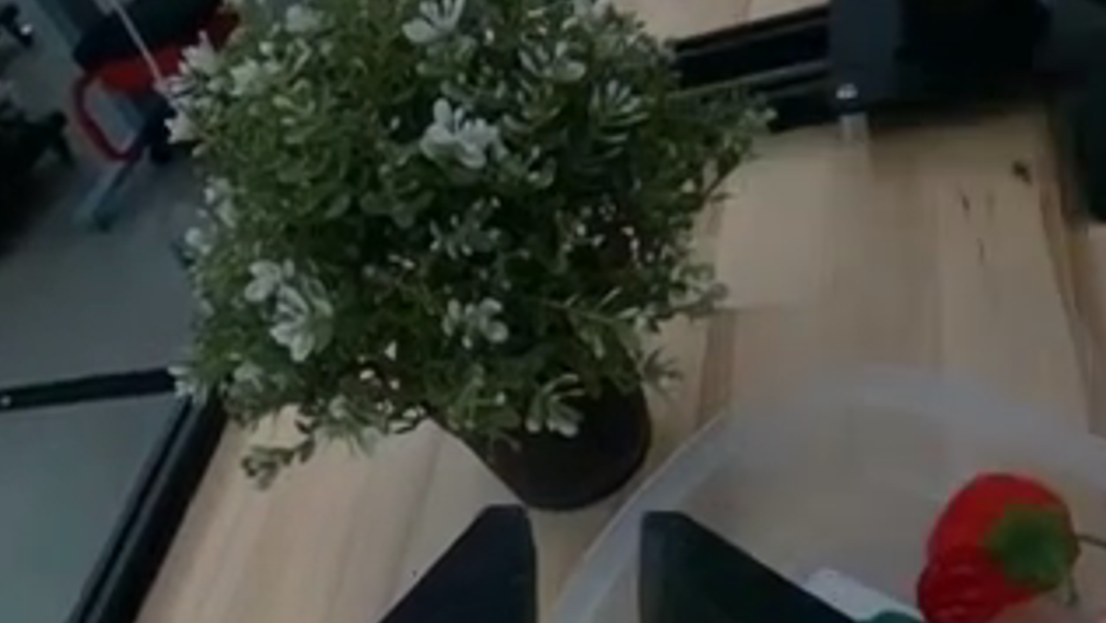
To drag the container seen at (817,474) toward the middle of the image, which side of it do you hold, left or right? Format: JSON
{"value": "left"}
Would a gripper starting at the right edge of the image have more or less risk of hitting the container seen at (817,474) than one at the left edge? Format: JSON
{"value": "more"}
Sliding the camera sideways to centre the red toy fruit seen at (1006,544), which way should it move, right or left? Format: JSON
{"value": "right"}
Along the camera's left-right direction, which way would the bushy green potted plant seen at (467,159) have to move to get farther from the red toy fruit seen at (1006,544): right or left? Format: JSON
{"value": "left"}
